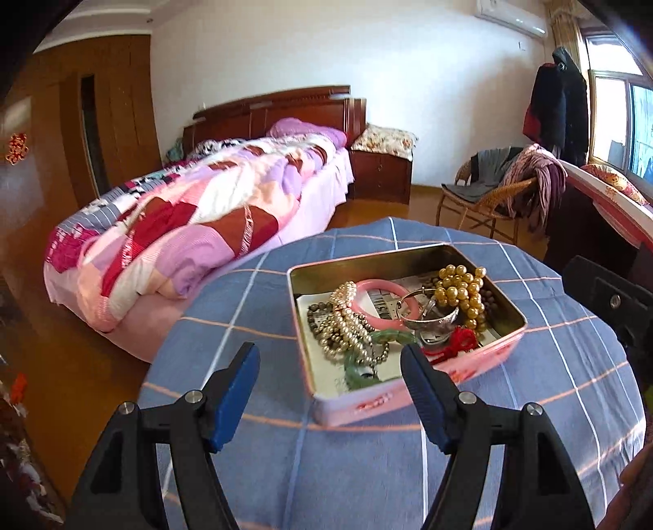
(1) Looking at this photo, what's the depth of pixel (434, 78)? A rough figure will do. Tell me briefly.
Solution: Roughly 1581 mm from the viewpoint.
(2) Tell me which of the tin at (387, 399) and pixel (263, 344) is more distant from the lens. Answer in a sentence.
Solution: That would be pixel (263, 344).
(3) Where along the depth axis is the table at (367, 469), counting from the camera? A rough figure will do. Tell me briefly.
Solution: 138 mm or so.
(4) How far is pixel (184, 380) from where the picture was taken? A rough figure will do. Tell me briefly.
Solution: Maybe 188 mm.
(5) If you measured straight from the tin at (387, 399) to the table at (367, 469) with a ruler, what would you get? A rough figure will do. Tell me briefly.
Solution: Estimated: 55 mm.
